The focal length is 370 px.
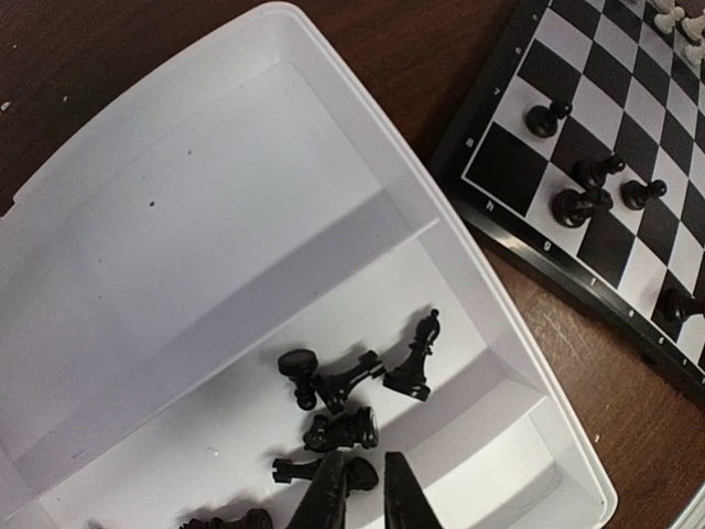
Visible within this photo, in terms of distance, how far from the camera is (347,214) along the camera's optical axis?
0.497ft

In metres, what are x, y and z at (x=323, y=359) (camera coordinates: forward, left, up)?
(0.149, 0.016, -0.034)

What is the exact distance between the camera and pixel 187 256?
0.14 meters

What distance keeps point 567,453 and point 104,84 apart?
29.1 cm

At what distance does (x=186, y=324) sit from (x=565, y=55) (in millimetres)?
227

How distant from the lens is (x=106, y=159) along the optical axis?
0.411 feet

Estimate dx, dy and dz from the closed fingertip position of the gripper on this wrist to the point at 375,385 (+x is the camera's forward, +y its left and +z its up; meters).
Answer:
(0.058, -0.004, 0.007)

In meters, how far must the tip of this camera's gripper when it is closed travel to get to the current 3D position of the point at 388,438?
0.06

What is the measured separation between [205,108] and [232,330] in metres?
0.10

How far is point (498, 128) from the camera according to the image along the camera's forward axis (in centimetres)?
14.6

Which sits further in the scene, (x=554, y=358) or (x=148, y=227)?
(x=554, y=358)

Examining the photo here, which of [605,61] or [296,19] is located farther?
[605,61]

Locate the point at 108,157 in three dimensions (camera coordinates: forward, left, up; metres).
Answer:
(0.125, 0.106, 0.050)

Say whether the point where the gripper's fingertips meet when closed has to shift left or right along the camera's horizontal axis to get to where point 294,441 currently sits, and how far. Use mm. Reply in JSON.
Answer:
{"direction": "left", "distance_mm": 30}

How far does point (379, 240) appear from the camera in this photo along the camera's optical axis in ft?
0.50

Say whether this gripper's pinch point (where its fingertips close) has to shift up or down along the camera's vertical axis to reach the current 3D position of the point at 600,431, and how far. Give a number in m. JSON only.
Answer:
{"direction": "down", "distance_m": 0.035}

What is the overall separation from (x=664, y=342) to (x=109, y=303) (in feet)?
0.92

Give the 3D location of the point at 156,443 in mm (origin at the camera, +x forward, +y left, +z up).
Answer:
(140, 94, -77)

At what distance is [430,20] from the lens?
161 mm

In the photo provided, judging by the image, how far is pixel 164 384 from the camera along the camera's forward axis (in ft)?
0.47

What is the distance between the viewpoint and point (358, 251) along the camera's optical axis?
0.15 metres

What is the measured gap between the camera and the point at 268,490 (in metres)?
0.14

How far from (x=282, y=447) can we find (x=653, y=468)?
0.785ft

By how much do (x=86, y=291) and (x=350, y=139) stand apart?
138 mm

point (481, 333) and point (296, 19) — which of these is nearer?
point (296, 19)
